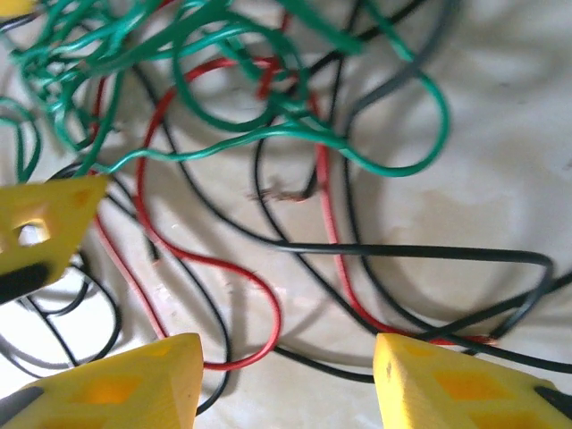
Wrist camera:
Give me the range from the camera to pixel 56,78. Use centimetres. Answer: 14.0
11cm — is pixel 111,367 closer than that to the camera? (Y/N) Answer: Y.
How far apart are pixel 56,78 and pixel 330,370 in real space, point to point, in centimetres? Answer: 16.2
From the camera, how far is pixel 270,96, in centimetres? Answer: 11.9
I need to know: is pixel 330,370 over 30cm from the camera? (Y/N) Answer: N.
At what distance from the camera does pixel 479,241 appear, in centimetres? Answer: 12.4
